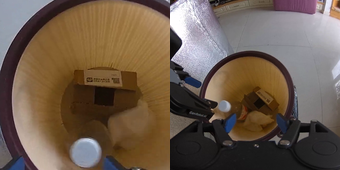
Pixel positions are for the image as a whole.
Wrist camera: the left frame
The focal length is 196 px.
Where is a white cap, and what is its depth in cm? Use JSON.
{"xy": [85, 152], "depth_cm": 23.5}
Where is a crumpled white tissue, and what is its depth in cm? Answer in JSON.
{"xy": [132, 124], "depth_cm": 35.5}
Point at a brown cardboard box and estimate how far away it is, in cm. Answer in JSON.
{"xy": [104, 90], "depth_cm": 38.8}
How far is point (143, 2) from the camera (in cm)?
19.0
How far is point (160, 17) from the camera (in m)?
0.199
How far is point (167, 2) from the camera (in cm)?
17.9
